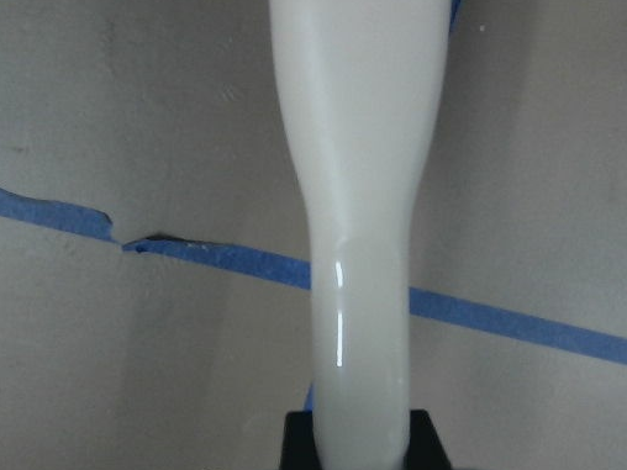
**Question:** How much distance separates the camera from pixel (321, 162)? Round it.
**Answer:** 0.13 metres

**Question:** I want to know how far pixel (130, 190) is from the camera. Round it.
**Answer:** 0.19 metres

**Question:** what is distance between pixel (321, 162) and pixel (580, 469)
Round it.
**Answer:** 0.18 metres

